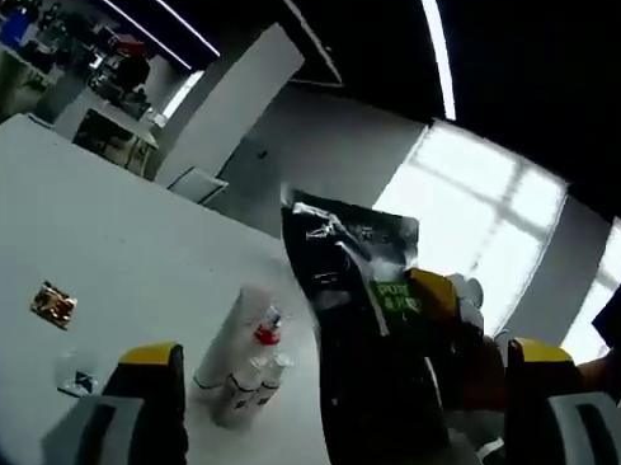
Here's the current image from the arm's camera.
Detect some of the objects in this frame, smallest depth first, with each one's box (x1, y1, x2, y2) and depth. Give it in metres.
white plastic bottle: [212, 358, 265, 428], 0.246 m
white plastic bottle: [249, 353, 293, 419], 0.278 m
white chair: [168, 166, 229, 206], 1.206 m

